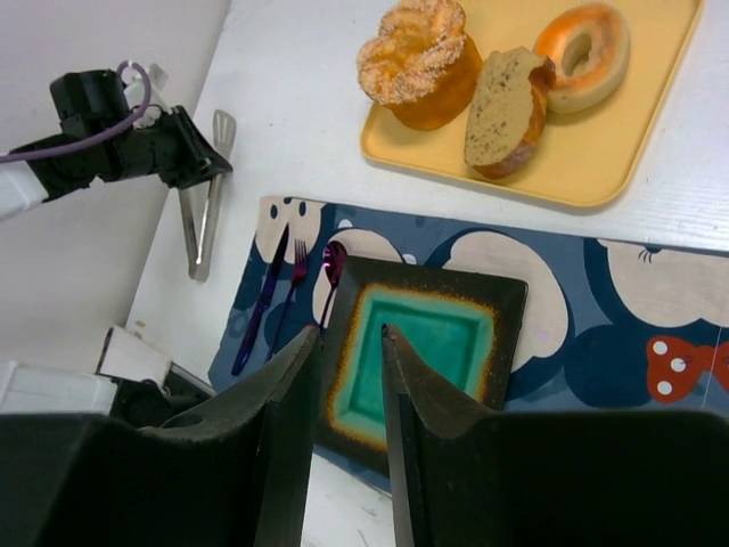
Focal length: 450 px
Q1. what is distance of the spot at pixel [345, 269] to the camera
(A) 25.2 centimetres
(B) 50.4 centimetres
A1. B

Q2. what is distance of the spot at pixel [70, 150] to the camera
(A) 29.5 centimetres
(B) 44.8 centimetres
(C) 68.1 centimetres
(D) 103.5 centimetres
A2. B

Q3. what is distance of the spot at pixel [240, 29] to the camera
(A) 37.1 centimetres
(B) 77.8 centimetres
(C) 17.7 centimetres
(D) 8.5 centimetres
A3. B

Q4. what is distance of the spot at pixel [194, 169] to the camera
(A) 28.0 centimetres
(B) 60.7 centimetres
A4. B

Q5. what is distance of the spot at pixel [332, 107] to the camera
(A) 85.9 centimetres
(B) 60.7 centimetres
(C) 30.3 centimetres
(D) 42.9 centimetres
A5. B

